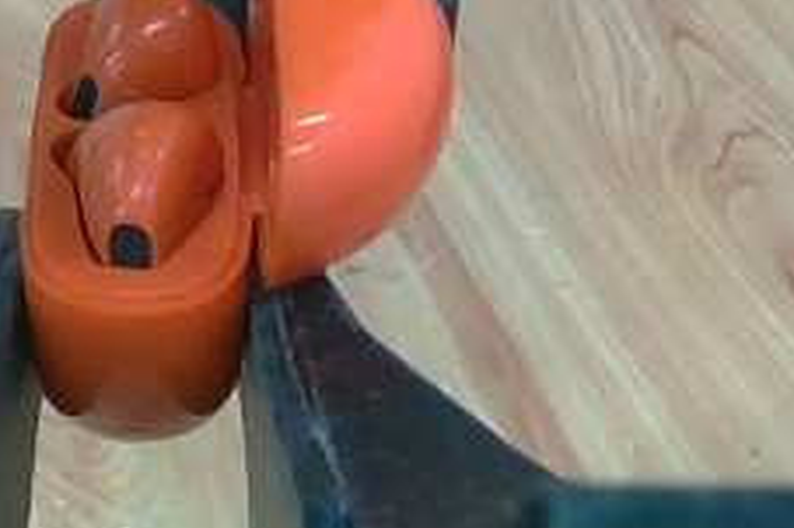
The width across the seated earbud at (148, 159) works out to 12 millimeters.
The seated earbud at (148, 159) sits 117 millimeters from the camera.
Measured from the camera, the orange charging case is 110 millimeters away.
